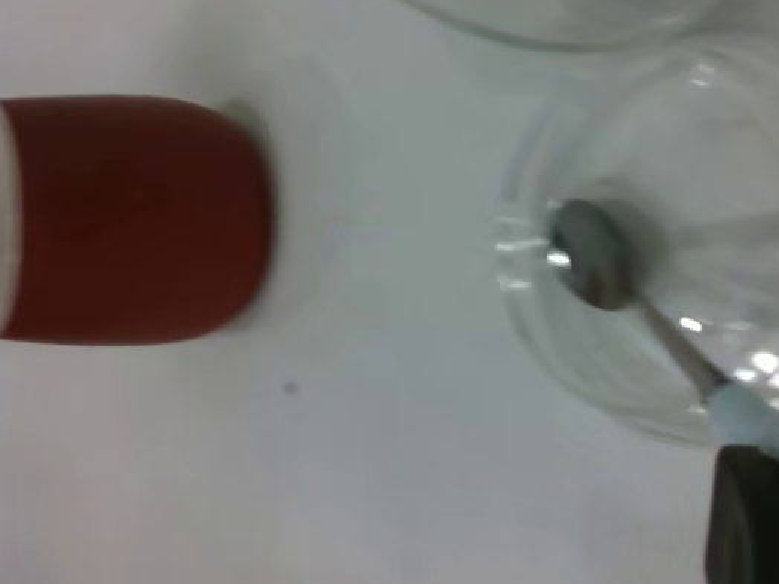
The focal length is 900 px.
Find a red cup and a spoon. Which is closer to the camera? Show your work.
Red cup: pixel (137, 217), depth ≈ 29.6 cm
Spoon: pixel (596, 257), depth ≈ 20.9 cm
Comparison: 20.9 < 29.6
Closer to the camera: spoon
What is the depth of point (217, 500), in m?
0.374
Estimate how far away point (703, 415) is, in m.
0.193
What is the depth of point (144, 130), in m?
0.308
